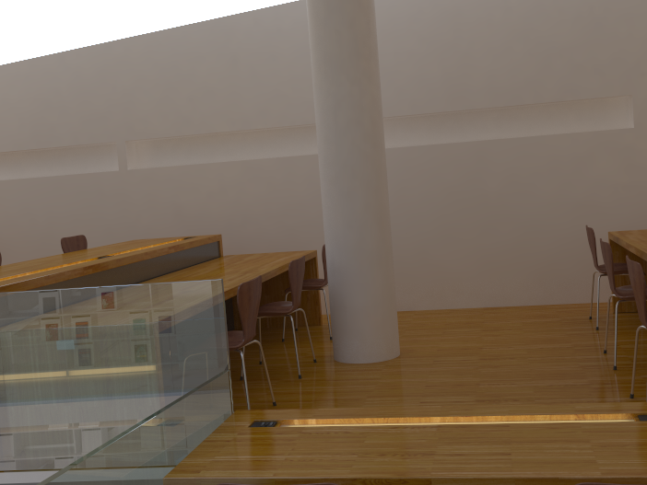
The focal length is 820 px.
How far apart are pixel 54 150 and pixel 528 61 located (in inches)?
172

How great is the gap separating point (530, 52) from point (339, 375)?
327 cm

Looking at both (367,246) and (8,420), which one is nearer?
(8,420)

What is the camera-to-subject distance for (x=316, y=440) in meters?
2.90

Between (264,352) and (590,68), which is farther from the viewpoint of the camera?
(590,68)

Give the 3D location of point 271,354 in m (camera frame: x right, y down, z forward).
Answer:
(-0.35, 0.76, 5.56)

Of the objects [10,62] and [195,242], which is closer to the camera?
[195,242]

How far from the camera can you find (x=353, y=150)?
498cm

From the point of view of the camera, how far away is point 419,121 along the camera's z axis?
274 inches

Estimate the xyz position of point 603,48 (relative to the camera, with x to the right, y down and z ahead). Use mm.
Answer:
(2213, -1538, 6405)

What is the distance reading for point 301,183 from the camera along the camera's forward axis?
23.0 ft

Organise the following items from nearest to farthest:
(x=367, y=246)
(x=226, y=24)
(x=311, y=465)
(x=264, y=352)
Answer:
(x=311, y=465) < (x=367, y=246) < (x=264, y=352) < (x=226, y=24)

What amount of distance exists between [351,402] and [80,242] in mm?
3279

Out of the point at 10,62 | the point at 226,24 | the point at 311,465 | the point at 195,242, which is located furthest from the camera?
the point at 10,62

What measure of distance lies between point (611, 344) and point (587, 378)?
0.85m

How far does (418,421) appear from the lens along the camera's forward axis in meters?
3.08

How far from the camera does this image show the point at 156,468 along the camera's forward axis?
2.75 meters

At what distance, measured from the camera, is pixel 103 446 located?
247cm

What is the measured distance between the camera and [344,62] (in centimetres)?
494

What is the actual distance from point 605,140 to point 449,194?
1.30m

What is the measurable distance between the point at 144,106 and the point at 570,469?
566 cm

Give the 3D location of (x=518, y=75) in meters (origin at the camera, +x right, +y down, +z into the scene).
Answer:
(1.58, -1.35, 6.56)

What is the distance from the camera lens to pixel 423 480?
8.09 ft
